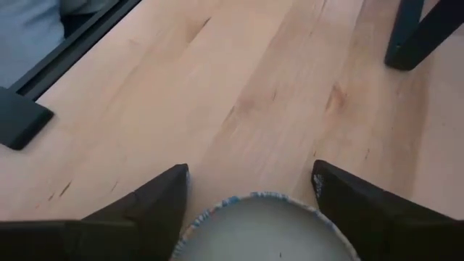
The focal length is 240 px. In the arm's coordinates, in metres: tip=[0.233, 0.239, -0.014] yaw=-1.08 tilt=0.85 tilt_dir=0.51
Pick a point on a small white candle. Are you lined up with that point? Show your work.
Small white candle: pixel (264, 228)
Spot straight below the gripper: (252, 172)
Error right in the image ≈ 0.001 m
Error up in the image ≈ -0.028 m
Image right, in the arm's axes = (cos(yaw), sin(yaw)) = (cos(-1.08), sin(-1.08)) = (0.471, -0.882)
Image up, in the arm's axes = (-sin(yaw), cos(yaw)) = (0.882, 0.471)
Move = error right · image right + error up · image up = 0.001 · (0.471, -0.882) + (-0.028) · (0.882, 0.471) = (-0.024, -0.014) m
New position = tip + move = (0.233, 0.239) + (-0.024, -0.014) = (0.209, 0.225) m
Distance to move = √((-0.024)² + (-0.014)²) = 0.028 m
Lined up (within 0.02 m)? 0.028 ≥ 0.02, so no
